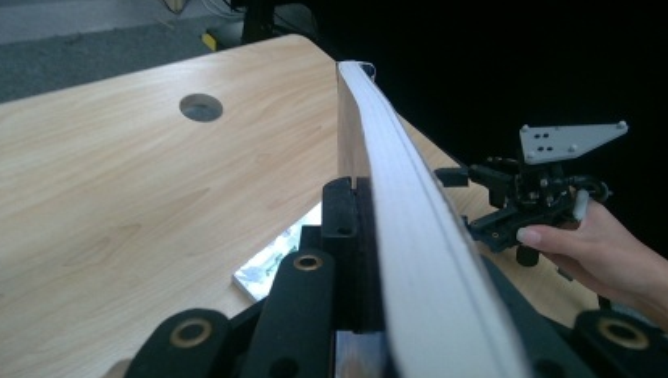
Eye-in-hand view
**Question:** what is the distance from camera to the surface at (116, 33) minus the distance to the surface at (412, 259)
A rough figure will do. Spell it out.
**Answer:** One thousand two hundred seventy-eight millimetres.

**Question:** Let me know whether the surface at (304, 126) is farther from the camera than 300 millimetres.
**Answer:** Yes.

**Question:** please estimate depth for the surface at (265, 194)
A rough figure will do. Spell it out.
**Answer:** Three hundred seventy-three millimetres.

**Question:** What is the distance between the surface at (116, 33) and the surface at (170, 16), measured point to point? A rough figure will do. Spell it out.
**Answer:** Two hundred fifty-three millimetres.

